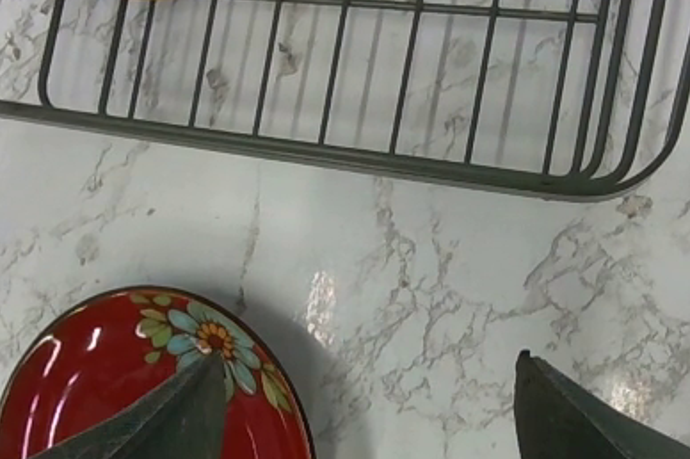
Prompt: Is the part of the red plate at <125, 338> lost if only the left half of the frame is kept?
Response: no

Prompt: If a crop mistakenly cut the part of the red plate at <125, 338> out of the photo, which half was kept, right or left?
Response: right

